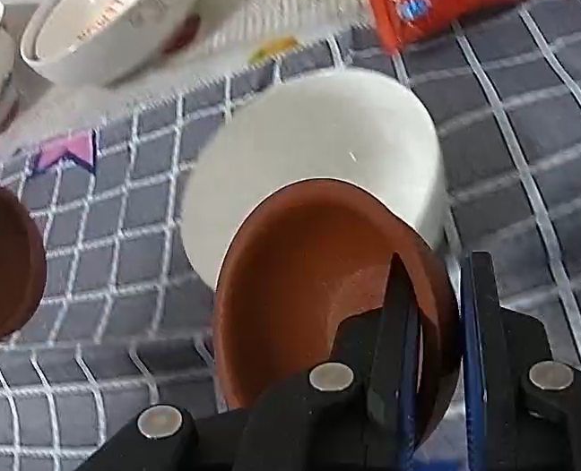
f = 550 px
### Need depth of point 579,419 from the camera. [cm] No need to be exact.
7

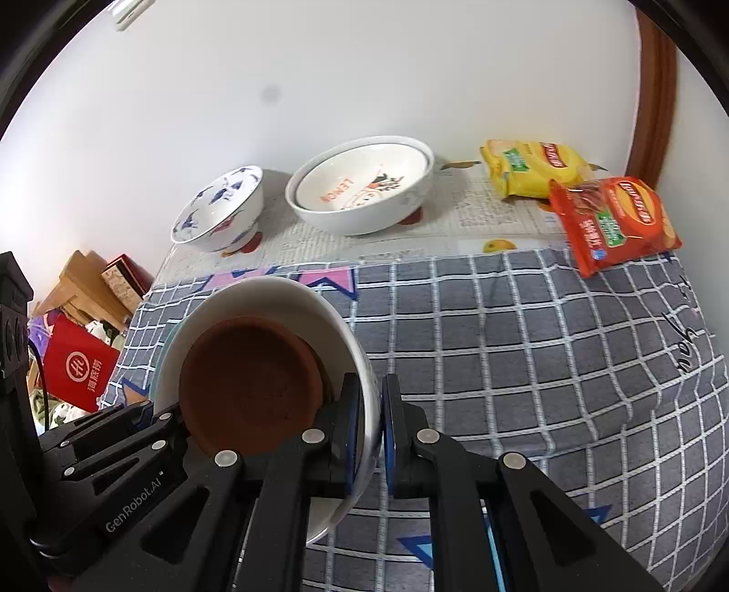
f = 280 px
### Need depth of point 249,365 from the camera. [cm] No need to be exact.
13

